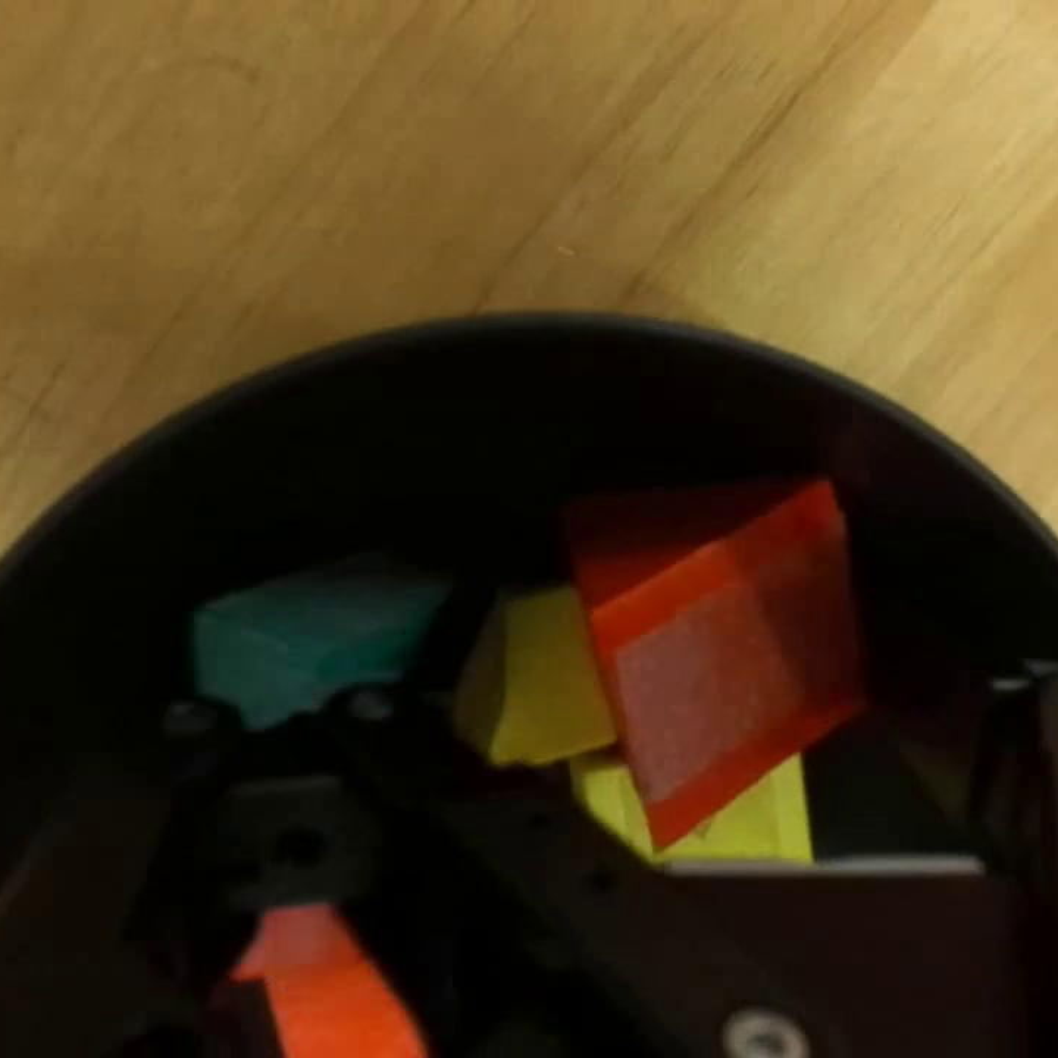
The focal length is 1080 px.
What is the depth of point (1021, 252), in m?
0.190
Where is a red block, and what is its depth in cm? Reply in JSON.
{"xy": [711, 578], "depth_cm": 14.9}
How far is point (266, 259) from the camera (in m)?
0.184
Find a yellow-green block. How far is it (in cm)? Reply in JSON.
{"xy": [751, 832], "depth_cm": 16.7}
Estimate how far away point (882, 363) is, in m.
0.192
